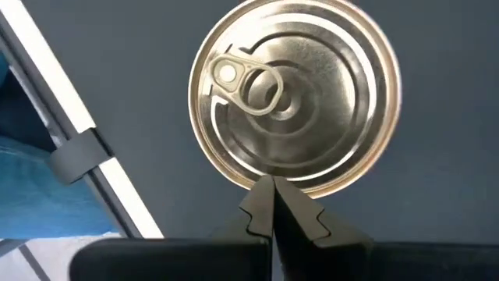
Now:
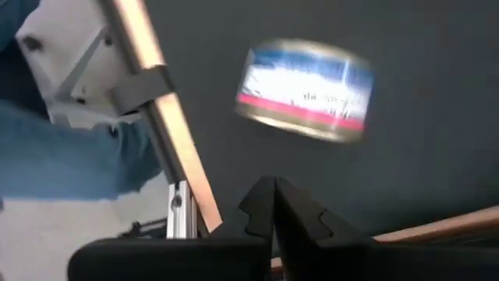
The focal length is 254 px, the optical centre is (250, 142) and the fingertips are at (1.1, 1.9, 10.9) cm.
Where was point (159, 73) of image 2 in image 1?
[94, 137]
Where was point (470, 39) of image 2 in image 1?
out of view
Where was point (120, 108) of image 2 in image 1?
[66, 177]
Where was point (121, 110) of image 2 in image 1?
[67, 179]
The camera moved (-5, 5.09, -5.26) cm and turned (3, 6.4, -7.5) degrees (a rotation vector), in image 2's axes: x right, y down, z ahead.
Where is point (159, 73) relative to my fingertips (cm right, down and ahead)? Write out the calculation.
In image 1: (94, 137)
Lens distortion: small
Corrected for the turn = (94, 137) rotated by (-3, -6.4, 7.5) degrees = (54, 127)
Disparity in x = 54 − 159 = -105 px
Pixels from centre = 54 − 250 = -196 px
Depth = (focal length × move right − pixels from centre × move ahead) ÷ disparity = (254 × (-5) − (-196) × (-5.26)) ÷ (-105) = (-1270 − 1030.96) ÷ (-105) = -2300.96 ÷ (-105) = 21.9 cm
Right of the camera = (x − centre x) × depth ÷ focal length = (159 − 250) × 21.9 ÷ 254 = -7.8 cm
Down from the camera = (y − centre y) × depth ÷ focal length = (73 − 142) × 21.9 ÷ 254 = -5.9 cm
From the fingertips = (right, down, depth) − fingertips = (-7.8, -5.9, 21.9) − (1.1, 1.9, 10.9) = (-8.9, -7.8, 11.0) cm
Between the fingers? no
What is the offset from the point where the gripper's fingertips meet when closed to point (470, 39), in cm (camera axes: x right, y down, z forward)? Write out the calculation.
In image 1: out of view, so can't triangulate
Depth ≈ 18.6 cm
Right of the camera ≈ 16.3 cm
Down from the camera ≈ -7.6 cm
From the fingertips = (right, down, depth) − fingertips = (16.3, -7.6, 18.6) − (1.1, 1.9, 10.9) = (15.2, -9.5, 7.7) cm
Between the fingers? no
